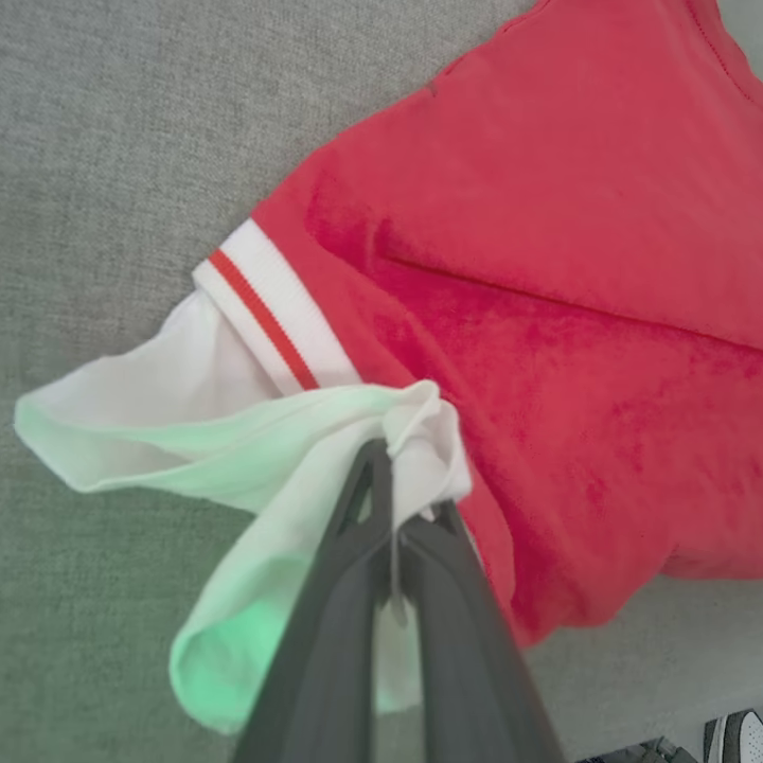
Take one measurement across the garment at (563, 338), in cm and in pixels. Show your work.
Actual span ≈ 19.7 cm
Endpoints: (405, 99), (722, 577)
Span in pixels = √((722 - 405)² + (577 - 99)²) = 574 px
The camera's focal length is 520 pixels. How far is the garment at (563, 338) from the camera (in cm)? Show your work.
Distance = focal length · actual span / span in pixels = 520 · 19.7 / 574 = 17.8 cm
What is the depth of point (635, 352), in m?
0.186
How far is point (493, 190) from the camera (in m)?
0.160
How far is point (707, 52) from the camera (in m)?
0.240
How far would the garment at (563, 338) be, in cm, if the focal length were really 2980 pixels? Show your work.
Distance = focal length · actual span / span in pixels = 2980 · 19.7 / 574 = 102.3 cm
